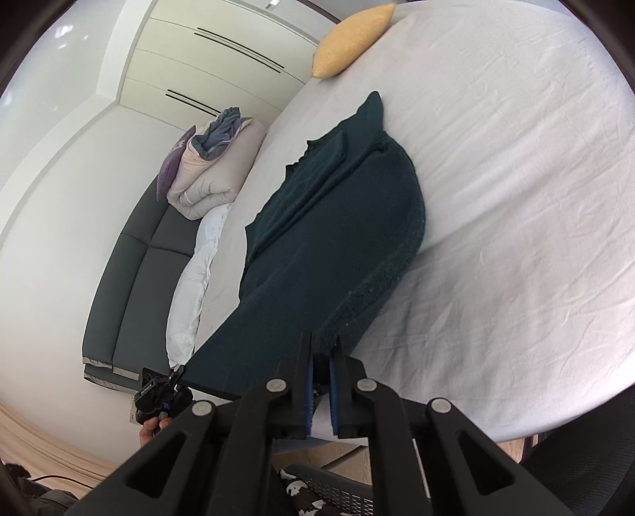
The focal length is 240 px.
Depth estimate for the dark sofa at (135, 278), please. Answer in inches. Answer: Roughly 50.9 in
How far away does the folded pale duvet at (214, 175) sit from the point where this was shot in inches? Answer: Roughly 48.6 in
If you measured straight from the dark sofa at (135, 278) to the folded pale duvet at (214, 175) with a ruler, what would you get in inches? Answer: Roughly 34.1 in
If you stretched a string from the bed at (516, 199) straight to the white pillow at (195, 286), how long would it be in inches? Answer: Roughly 50.4 in
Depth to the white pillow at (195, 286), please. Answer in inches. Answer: Roughly 44.8 in
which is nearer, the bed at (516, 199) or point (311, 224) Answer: The bed at (516, 199)
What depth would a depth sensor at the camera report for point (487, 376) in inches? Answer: Roughly 4.8 in
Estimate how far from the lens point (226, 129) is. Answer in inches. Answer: Roughly 49.0 in
